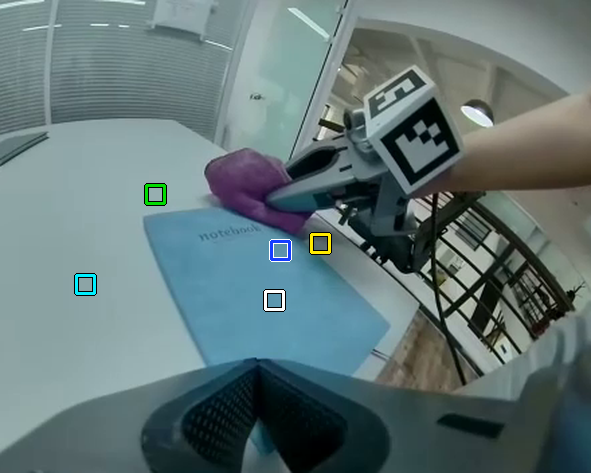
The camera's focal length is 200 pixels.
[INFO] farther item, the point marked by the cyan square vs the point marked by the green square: The point marked by the green square.
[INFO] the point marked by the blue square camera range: 206 millimetres.
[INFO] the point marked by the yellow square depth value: 256 millimetres.
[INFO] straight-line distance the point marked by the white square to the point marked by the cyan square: 143 millimetres.
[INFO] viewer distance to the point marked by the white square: 150 millimetres.
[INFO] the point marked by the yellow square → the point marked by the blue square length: 69 millimetres.
